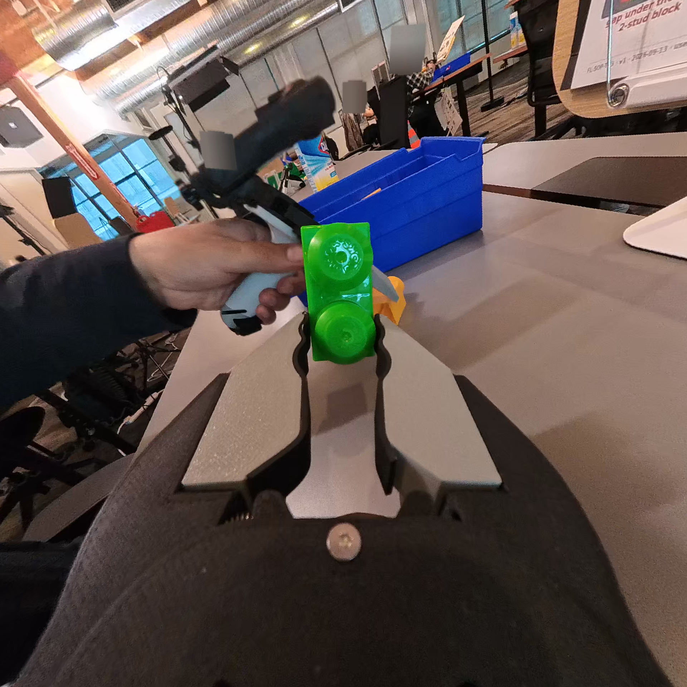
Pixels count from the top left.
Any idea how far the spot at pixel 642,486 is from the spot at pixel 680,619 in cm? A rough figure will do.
5 cm
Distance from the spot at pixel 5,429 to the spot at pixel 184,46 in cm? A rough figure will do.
559 cm
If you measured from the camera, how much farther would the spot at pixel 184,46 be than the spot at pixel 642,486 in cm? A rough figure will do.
409 cm
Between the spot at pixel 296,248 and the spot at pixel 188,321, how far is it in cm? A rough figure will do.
15 cm
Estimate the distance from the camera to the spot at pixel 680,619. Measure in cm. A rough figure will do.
10 cm
